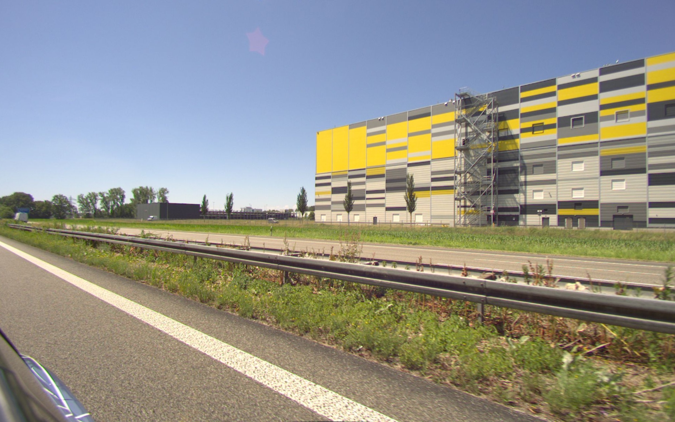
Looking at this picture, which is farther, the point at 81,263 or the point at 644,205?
the point at 644,205

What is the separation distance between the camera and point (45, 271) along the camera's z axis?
942cm

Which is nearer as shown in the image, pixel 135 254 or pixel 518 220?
pixel 135 254

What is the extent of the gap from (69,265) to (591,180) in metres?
75.2

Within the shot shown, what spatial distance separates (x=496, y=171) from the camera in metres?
72.6

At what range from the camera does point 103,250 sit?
44.9ft

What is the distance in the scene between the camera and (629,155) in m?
59.0

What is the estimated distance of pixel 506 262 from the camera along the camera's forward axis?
13.7 meters

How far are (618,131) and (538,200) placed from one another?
16563 millimetres

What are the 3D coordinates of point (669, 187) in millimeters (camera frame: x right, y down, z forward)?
(53491, -3359, 55676)

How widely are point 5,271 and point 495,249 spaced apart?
2400 centimetres

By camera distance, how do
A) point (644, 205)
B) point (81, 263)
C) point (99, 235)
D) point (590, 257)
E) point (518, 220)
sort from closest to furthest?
point (81, 263) < point (99, 235) < point (590, 257) < point (644, 205) < point (518, 220)

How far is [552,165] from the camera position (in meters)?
66.5

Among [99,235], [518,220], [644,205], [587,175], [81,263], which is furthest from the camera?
[518,220]

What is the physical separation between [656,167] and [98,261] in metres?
75.8

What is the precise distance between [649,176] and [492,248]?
2123 inches

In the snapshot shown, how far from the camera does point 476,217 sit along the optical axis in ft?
237

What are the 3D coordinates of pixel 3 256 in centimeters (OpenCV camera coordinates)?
(-1202, 168, 1283)

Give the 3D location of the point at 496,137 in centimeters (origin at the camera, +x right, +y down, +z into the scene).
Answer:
(3420, -1462, 7288)

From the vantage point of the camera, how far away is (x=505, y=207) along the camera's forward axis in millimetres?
71949

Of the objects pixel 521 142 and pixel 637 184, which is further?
pixel 521 142

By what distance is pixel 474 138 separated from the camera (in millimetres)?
76656

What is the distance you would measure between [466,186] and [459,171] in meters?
4.16
